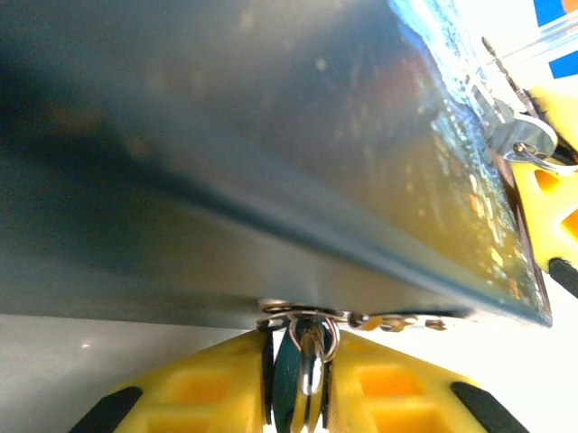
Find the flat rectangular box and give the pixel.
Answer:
(271, 135)

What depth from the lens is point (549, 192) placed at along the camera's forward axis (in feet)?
0.285

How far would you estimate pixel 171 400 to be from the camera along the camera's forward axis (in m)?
0.060

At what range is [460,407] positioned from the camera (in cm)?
5.6

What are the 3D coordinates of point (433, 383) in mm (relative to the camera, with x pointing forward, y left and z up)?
(63, -26, -30)

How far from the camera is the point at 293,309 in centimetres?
7.1

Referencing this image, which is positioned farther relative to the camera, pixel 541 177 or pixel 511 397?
pixel 511 397

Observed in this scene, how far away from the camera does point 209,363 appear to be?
2.86 inches

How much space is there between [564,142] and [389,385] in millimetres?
68

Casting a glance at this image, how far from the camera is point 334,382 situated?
6.5 cm

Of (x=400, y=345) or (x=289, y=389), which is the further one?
(x=400, y=345)

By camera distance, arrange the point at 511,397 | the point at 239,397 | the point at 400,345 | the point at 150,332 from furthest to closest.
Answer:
the point at 511,397, the point at 400,345, the point at 150,332, the point at 239,397

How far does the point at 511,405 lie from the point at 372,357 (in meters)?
0.357

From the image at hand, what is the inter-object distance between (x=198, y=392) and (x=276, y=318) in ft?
0.068

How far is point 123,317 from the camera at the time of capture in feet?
0.250

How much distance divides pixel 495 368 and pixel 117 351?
35.6cm

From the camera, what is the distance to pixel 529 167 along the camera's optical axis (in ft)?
0.287

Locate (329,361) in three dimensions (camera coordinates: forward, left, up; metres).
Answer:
(0.073, -0.008, -0.030)
